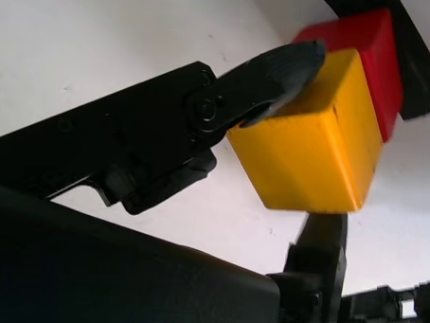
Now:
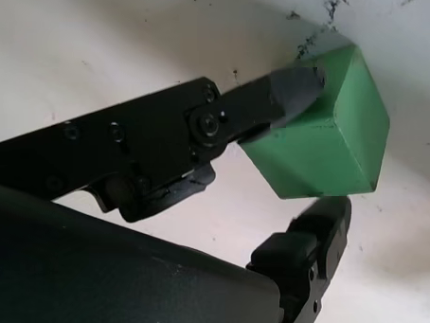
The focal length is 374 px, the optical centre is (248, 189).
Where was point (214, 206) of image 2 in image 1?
[75, 38]
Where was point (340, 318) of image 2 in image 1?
[187, 215]
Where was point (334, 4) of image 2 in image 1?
out of view
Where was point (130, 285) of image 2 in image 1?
on the gripper
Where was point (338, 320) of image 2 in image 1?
[185, 218]
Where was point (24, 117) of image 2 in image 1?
out of view
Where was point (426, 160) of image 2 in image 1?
out of view
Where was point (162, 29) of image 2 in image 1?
out of view
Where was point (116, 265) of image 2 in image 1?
on the gripper
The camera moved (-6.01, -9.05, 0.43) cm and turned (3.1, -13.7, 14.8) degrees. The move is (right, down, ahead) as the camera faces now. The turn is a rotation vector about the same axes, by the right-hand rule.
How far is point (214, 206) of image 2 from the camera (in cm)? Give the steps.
Same point in image 1: (75, 38)
Lens distortion: small
Corrected for the turn = (75, 38) rotated by (-3.1, 13.7, -14.8) degrees = (149, 106)
Parallax in y = 106 - 206 = -100 px
Pixels from centre = 106 - 189 = -83 px
Depth = (focal length × move down - pixels from centre × move ahead) / parallax = (374 × (-9.05) - (-83) × 0.43) / (-100) = (-3384.7 - (-35.69)) / (-100) = -3349.01 / (-100) = 33.5 cm
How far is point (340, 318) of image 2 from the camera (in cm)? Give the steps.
Same point in image 1: (187, 215)
Lens distortion: small
Corrected for the turn = (187, 215) rotated by (-3.1, 13.7, -14.8) degrees = (287, 238)
Parallax in y = 238 - 318 = -80 px
Pixels from centre = 238 - 189 = 49 px
Depth = (focal length × move down - pixels from centre × move ahead) / parallax = (374 × (-9.05) - 49 × 0.43) / (-80) = (-3384.7 - 21.07) / (-80) = -3405.77 / (-80) = 42.6 cm
